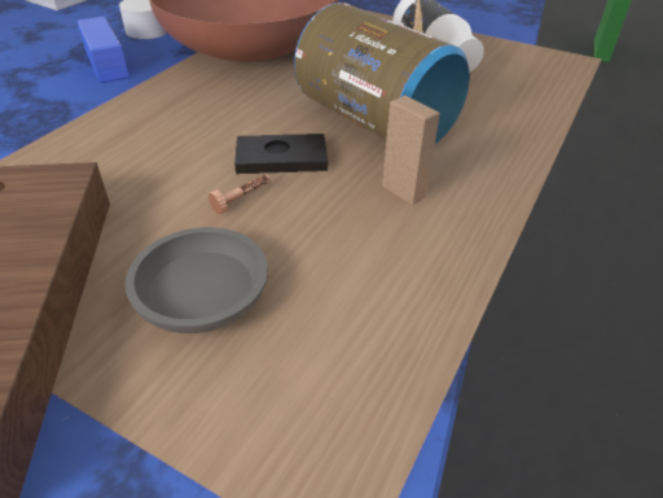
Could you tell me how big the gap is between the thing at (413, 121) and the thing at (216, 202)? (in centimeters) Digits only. 7.2
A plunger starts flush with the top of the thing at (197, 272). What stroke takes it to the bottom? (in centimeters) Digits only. 1.1
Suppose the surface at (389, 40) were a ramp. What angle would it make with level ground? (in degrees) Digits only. 20
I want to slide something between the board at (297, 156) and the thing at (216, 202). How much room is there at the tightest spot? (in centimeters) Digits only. 1.4
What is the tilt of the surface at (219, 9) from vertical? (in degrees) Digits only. 54
